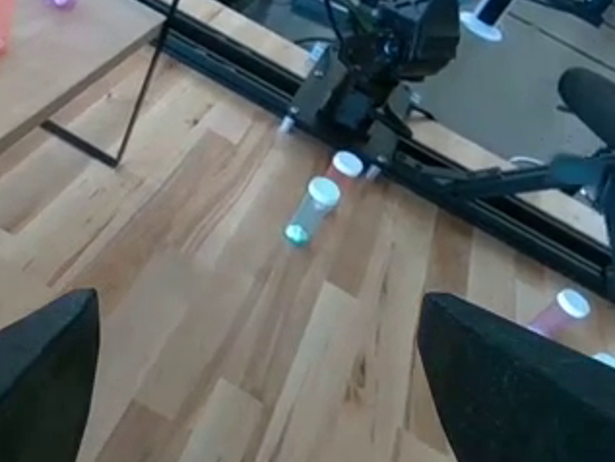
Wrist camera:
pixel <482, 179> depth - 27.6 in
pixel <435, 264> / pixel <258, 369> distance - 9.9 in
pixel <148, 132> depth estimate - 23.0 in
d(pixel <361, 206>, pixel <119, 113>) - 10.2 in
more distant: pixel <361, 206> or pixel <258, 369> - Pixel <361, 206>
